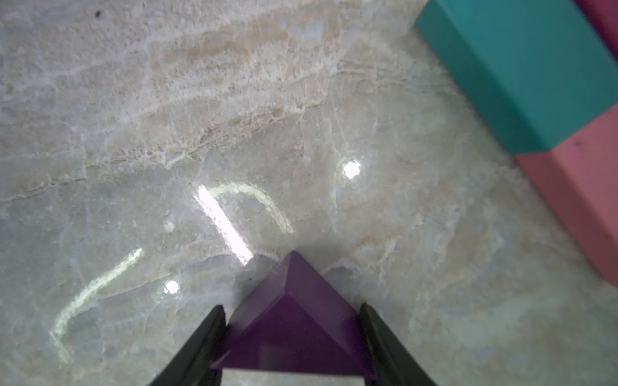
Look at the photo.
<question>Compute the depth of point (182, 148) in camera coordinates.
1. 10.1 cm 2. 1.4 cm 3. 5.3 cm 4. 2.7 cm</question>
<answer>1</answer>
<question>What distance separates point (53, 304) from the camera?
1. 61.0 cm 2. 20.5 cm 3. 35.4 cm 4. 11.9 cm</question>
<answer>4</answer>
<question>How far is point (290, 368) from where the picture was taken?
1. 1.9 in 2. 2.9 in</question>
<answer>2</answer>
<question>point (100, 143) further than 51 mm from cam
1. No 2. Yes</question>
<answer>2</answer>
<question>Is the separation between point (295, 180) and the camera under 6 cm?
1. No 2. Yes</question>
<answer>1</answer>
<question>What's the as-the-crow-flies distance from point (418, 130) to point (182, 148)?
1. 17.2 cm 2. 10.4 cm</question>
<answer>2</answer>
